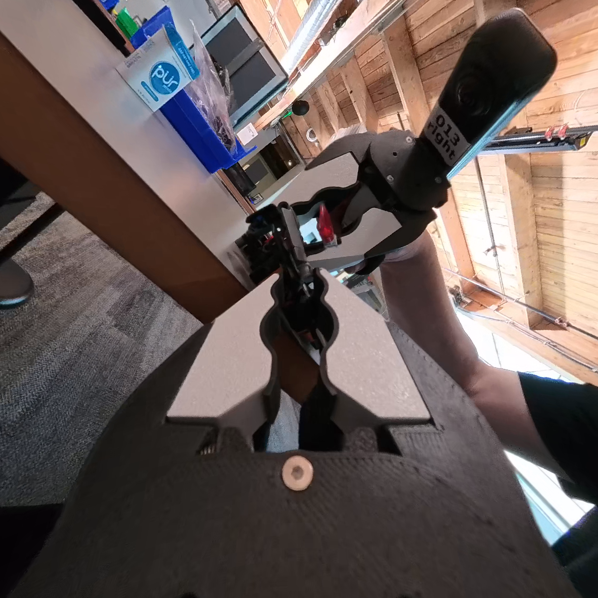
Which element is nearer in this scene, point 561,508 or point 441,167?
point 441,167

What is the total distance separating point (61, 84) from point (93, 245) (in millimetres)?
1558

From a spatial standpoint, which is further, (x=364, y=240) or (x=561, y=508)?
(x=561, y=508)

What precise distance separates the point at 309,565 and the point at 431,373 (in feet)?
0.181

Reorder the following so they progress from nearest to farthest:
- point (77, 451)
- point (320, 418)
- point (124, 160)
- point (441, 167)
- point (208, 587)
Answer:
point (208, 587), point (124, 160), point (320, 418), point (441, 167), point (77, 451)

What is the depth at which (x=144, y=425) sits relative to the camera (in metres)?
0.061

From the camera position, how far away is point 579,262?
117.56 inches

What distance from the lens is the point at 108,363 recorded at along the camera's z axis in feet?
3.094

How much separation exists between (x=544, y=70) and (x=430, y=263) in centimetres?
18.5

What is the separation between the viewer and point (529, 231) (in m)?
3.173

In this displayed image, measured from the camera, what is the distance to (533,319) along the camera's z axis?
4.049 metres

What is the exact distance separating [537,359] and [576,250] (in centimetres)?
185.9

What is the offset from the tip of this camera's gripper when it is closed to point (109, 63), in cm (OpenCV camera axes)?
(-18.7, -21.6, 9.5)

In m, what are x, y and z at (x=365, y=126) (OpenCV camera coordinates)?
(1.148, -2.986, 4.353)

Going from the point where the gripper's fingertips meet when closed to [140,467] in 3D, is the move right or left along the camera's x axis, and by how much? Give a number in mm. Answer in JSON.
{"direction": "left", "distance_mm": 34}

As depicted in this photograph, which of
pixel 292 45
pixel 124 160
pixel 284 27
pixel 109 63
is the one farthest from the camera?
pixel 284 27

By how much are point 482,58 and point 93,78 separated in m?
0.214

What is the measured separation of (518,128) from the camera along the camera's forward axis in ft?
8.135

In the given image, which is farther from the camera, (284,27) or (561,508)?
(284,27)

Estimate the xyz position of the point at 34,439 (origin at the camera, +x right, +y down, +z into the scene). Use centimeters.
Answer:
(-66.2, 35.0, 62.7)

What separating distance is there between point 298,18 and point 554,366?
23.138ft

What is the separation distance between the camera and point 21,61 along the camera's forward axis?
0.265 ft

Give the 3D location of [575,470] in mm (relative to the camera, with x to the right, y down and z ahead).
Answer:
(287, 179, 261)

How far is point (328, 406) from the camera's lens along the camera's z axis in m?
0.072

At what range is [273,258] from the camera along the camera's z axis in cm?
15.6

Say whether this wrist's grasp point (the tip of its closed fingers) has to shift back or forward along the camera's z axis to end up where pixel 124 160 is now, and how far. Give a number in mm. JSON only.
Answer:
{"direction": "back", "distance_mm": 53}

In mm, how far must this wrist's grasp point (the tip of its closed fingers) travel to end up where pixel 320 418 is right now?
95
